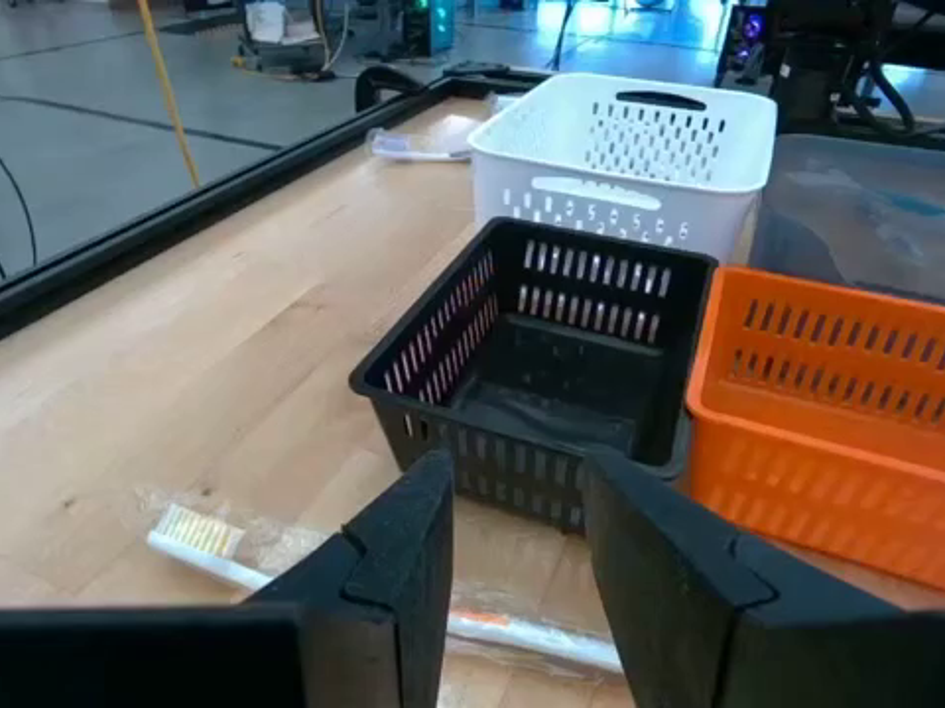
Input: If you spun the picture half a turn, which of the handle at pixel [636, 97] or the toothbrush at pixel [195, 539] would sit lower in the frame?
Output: the handle
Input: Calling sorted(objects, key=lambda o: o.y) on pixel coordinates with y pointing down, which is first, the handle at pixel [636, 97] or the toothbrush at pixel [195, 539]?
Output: the handle
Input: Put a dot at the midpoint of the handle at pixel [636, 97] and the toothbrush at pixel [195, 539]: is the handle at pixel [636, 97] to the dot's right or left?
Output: right
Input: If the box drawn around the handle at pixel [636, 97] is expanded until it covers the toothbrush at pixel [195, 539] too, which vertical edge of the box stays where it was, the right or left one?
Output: right
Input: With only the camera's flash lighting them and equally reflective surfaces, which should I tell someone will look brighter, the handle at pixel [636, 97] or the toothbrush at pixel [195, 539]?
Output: the toothbrush
